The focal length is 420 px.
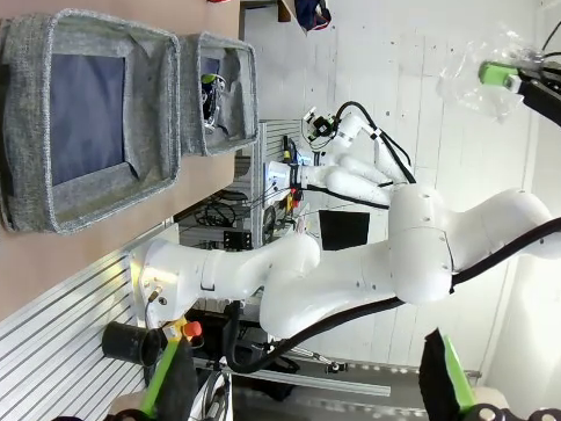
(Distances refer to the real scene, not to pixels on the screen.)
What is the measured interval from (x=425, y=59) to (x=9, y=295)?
3567 millimetres

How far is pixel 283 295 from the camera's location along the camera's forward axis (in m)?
0.830

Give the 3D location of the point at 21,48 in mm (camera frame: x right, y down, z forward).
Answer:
(-236, -153, 316)

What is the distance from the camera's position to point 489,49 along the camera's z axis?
0.371m

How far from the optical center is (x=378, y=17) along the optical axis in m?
3.341

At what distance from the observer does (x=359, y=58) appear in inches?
135.98

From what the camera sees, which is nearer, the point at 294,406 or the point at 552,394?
the point at 552,394

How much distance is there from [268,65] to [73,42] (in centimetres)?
343.1

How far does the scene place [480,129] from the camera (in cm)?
326.7

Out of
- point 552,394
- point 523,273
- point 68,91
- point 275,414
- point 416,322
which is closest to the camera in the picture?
point 68,91

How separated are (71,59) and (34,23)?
5.21 inches

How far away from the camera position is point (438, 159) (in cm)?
342.1

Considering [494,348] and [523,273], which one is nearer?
[523,273]

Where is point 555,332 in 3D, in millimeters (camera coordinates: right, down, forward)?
(1891, 805, 2370)

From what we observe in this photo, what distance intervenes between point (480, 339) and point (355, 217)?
1847mm

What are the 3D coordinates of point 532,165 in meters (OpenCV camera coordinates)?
(2.136, -0.413, 3.130)

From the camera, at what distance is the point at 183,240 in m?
2.183

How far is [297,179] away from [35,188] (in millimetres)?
1853

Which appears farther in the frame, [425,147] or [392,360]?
[392,360]

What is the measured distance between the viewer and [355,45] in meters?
3.447

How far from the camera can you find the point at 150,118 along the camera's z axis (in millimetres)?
600

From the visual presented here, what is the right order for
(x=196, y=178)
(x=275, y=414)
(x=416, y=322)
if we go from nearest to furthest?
(x=196, y=178), (x=275, y=414), (x=416, y=322)

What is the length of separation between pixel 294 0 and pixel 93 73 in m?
2.349
